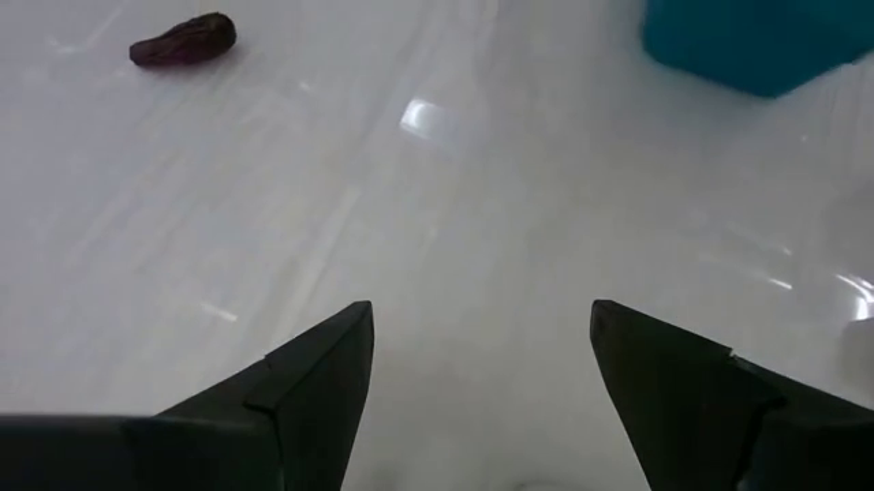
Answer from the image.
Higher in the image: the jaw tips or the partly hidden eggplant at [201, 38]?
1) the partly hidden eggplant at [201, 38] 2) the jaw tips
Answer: 1
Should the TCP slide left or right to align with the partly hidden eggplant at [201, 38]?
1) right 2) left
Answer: 2
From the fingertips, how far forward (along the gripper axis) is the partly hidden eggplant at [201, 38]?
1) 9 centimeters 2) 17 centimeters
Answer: 2
